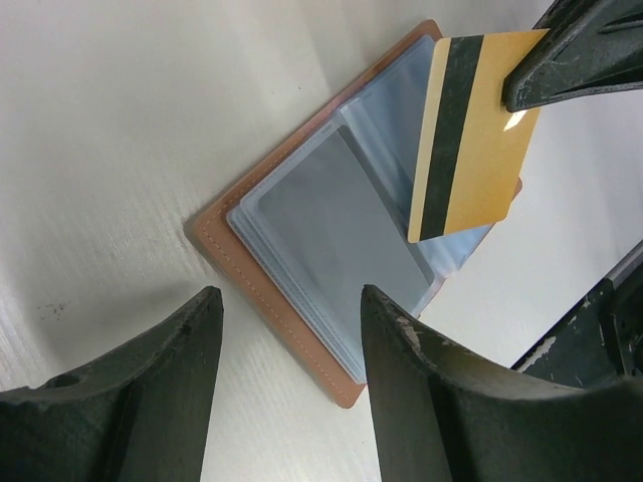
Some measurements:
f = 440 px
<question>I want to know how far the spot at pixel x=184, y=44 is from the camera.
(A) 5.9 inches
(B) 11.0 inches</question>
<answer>A</answer>
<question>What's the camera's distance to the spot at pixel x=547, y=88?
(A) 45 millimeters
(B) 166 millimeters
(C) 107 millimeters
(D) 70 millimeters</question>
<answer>B</answer>
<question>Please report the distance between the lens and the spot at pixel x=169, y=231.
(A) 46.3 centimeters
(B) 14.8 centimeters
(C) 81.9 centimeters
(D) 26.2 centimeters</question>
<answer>B</answer>
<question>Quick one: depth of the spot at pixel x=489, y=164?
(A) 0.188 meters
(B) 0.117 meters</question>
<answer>A</answer>
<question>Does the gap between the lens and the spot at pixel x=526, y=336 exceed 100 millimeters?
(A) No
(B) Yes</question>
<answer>B</answer>
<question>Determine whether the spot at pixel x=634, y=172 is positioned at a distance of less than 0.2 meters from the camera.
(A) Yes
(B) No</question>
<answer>B</answer>
